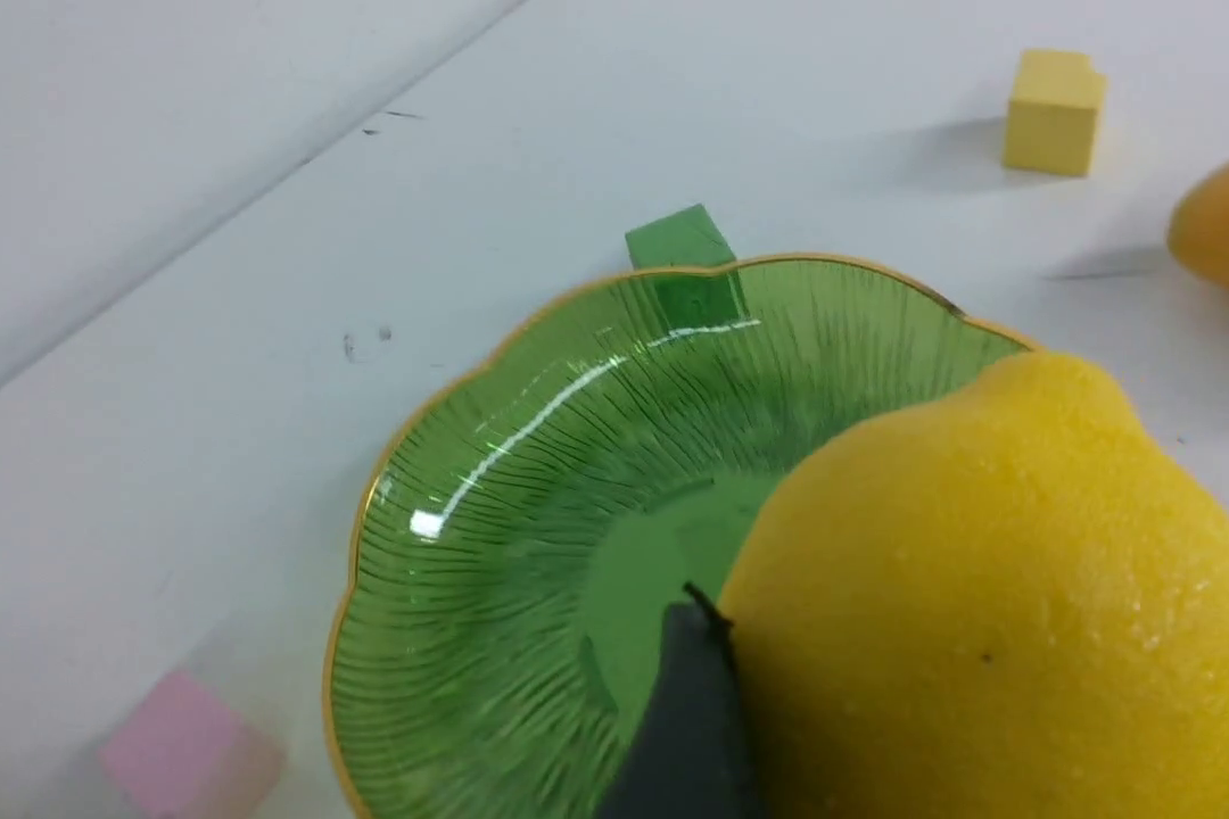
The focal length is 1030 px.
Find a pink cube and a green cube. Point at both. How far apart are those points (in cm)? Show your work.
Pink cube: pixel (190, 757), depth ~ 31.3 cm
Green cube: pixel (681, 238), depth ~ 40.0 cm
Difference across the image ~ 23.3 cm
Depth difference = 40.0 - 31.3 = 8.7 cm
Distance = sqrt(difference across the image**2 + depth difference**2) = sqrt(23.3**2 + 8.7**2) = 24.9 cm
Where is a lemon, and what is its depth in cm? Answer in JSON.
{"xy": [1004, 570], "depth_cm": 9.3}
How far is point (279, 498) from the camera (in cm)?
40.3
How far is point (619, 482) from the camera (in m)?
0.372
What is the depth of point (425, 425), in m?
0.354
